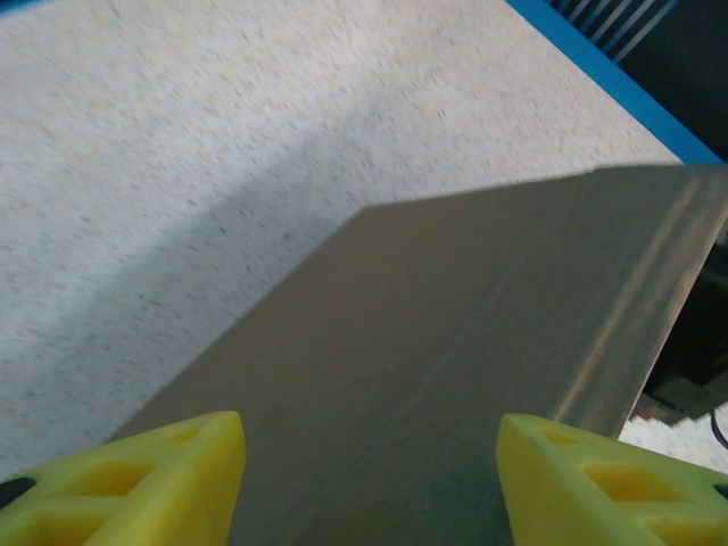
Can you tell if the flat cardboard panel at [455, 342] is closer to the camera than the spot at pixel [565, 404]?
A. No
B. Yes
A. No
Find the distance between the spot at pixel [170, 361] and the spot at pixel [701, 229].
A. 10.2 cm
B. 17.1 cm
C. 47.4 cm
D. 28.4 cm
D. 28.4 cm
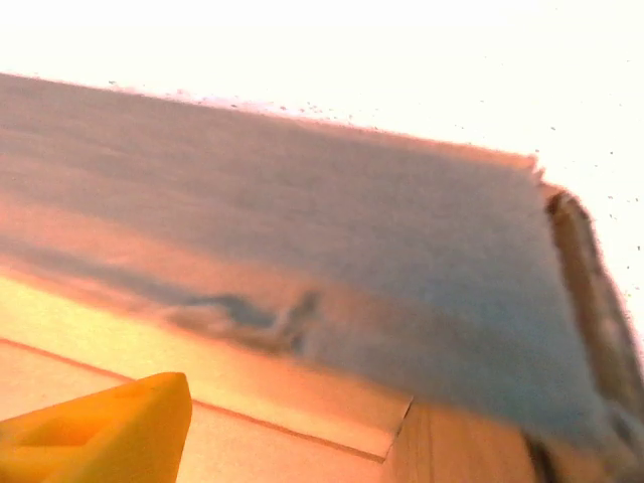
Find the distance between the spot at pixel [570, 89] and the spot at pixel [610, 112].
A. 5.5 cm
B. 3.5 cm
B. 3.5 cm
